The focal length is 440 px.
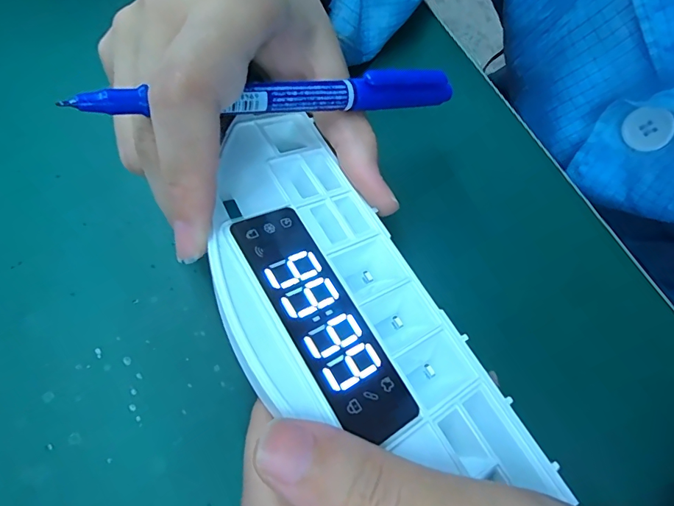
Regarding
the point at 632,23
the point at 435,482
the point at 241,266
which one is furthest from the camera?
the point at 632,23

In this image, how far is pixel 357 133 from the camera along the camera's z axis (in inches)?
6.27

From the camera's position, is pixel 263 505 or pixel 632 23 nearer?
pixel 263 505

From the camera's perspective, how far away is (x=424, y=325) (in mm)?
147

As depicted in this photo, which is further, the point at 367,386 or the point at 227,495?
the point at 227,495

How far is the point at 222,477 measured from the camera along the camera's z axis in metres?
0.16

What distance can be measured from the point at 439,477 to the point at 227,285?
73 mm

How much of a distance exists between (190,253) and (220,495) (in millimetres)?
89

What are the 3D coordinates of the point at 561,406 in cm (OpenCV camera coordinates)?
(10.2, 6.9, 20.1)

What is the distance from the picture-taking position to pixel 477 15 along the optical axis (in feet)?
1.23

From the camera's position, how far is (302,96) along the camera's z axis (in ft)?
0.48

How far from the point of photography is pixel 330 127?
0.528ft

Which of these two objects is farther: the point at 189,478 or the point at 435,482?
the point at 189,478

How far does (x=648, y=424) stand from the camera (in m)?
0.18

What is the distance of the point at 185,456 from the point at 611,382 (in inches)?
7.14

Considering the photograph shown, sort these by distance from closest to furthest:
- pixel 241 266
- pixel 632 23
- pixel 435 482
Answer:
pixel 435 482 → pixel 241 266 → pixel 632 23

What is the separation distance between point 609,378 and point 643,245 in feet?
0.52

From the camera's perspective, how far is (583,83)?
20.4cm

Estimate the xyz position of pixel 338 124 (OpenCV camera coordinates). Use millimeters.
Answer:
(0, -47, 160)

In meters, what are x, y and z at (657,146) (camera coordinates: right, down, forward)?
(0.143, -0.048, 0.198)

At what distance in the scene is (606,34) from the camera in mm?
188

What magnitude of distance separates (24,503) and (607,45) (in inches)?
11.28

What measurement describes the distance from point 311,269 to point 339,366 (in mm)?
30
